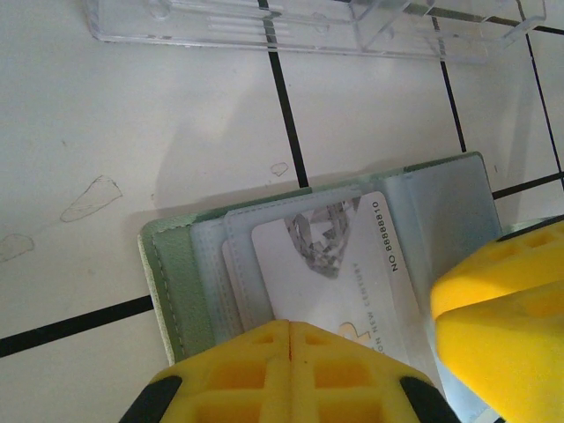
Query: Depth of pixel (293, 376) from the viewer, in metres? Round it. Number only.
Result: 0.06
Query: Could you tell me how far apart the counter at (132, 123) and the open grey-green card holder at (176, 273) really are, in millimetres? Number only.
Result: 43
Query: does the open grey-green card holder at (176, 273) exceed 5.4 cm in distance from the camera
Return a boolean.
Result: true
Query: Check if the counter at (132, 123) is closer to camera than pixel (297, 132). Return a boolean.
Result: true
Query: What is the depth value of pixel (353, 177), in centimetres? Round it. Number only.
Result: 13
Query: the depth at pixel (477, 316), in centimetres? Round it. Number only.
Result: 9
